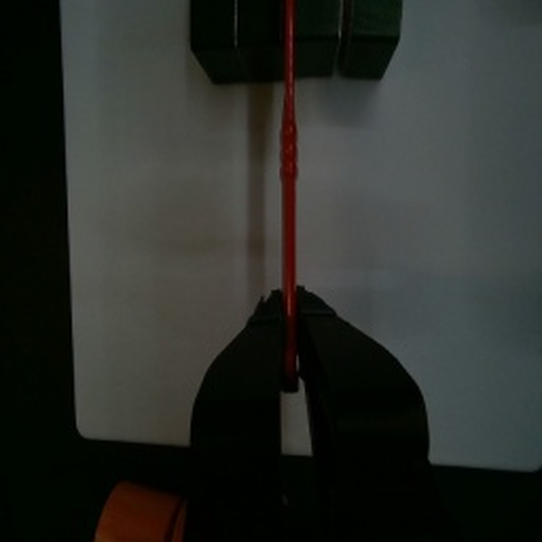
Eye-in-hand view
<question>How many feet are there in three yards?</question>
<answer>Nine feet</answer>
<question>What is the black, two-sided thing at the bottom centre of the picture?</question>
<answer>A gripper's jaws</answer>
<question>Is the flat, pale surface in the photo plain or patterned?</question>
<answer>Plain</answer>
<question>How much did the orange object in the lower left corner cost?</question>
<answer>The photo can't tell us what it cost.</answer>
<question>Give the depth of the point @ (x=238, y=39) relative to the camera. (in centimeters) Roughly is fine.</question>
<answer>~15 cm</answer>
